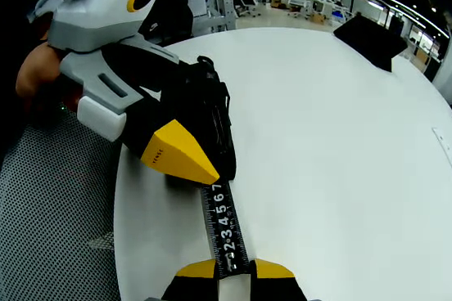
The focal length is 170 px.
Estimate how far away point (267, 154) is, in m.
0.16
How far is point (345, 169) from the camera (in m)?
0.15
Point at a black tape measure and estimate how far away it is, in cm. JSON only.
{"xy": [223, 227], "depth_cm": 11.5}
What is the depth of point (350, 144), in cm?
16.4
